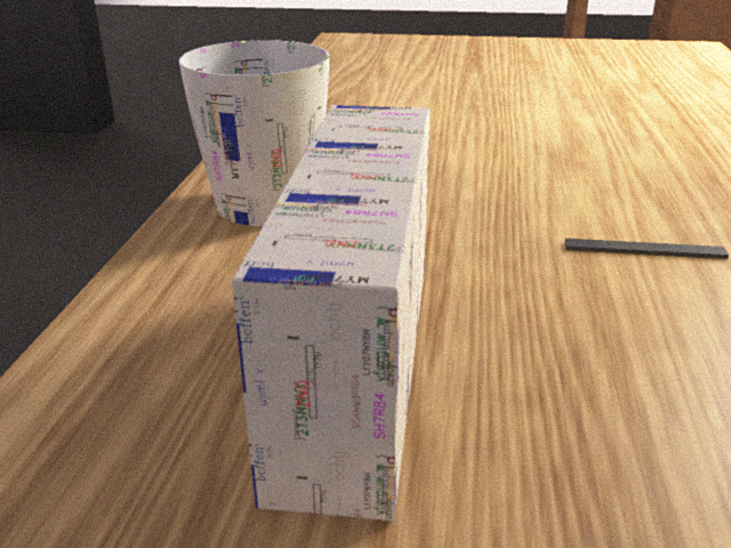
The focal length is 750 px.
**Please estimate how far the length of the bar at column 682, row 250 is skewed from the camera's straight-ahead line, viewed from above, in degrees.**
82°

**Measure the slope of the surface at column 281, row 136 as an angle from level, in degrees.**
83°

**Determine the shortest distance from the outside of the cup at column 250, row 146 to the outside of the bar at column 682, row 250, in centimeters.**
16.8 centimeters

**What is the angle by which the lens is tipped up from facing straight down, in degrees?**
61°

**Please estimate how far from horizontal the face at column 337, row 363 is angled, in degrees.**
90°

